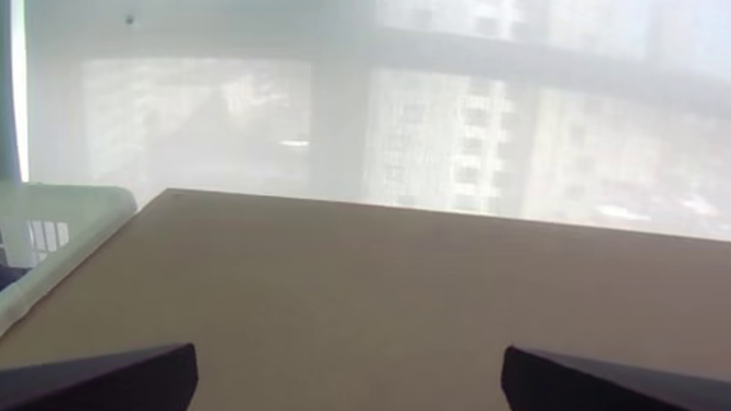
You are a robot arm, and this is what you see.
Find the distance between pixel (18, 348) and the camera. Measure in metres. Around 0.277 m
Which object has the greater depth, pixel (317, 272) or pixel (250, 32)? Pixel (250, 32)
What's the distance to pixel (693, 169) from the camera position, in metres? Around 0.741 m
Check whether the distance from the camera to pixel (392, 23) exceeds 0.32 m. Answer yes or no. Yes
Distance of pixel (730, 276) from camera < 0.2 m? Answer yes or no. No
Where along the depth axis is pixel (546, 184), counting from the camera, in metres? Around 0.777 m
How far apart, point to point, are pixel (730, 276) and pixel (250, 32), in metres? Around 0.698 m
